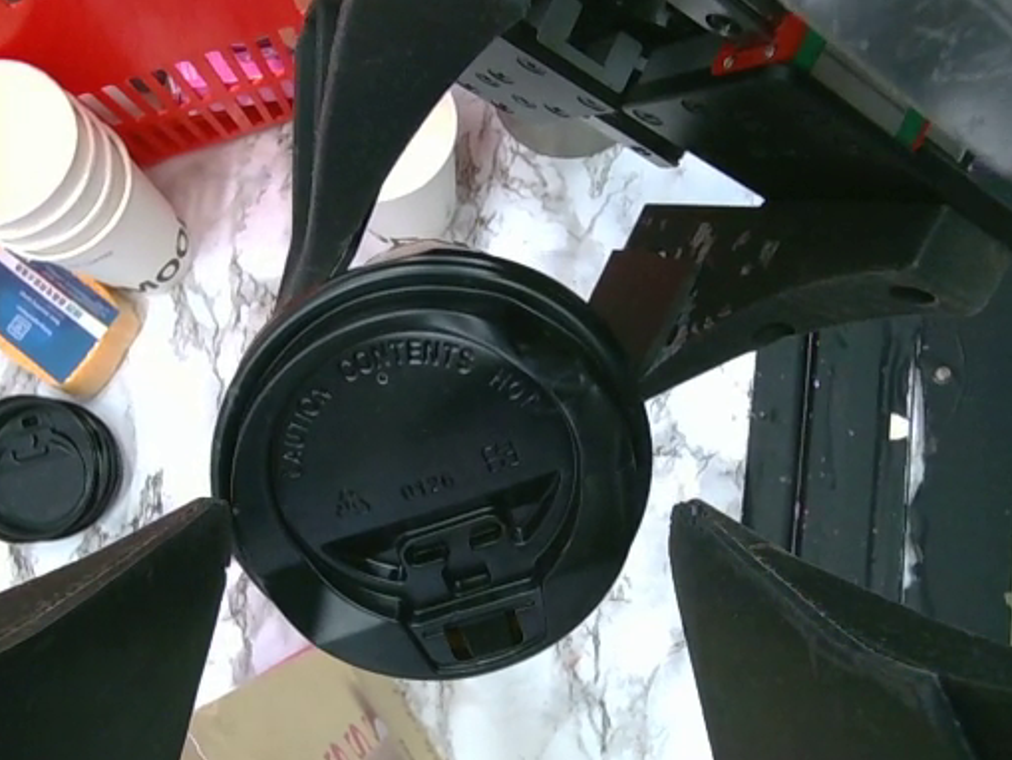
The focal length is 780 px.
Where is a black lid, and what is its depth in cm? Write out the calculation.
Location: (34, 458)
Opposite edges: (36, 396), (36, 540)
Span in pixels = 540 − 396 = 144 px
Actual span ≈ 9.0 cm
Depth = focal length × actual span ÷ span in pixels = 780 × 9.0 ÷ 144 = 48.8 cm
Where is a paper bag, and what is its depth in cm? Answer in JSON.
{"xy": [319, 749], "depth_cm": 31.2}
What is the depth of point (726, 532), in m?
0.123
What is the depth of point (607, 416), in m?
0.144
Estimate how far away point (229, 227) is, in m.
0.542
